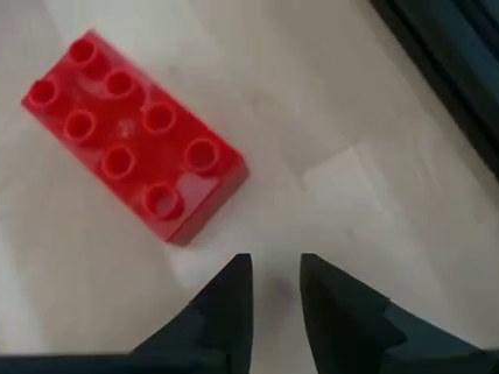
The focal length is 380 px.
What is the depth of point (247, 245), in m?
0.12
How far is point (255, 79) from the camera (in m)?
0.13
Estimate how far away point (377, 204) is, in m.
0.12
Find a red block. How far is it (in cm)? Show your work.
Location: (173, 170)
Endpoints: (97, 177), (173, 98)
Size in pixels = √((173 - 97)² + (177 - 98)²) = 110 px
Real size ≈ 3.2 cm
Depth = focal length · real size / size in pixels = 380 · 3.2 / 110 = 11.1 cm
